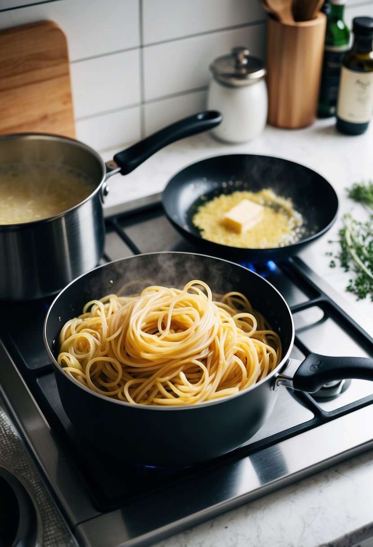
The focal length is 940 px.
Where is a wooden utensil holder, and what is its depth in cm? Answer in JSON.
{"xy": [294, 70], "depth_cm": 143.1}
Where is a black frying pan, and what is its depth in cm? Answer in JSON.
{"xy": [251, 180], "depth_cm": 134.4}
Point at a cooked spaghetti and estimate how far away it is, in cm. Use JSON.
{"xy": [169, 346], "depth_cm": 99.6}
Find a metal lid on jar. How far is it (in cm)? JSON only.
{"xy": [238, 68], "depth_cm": 138.1}
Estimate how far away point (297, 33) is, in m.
1.392
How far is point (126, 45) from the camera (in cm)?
135.2
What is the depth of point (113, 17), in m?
1.316
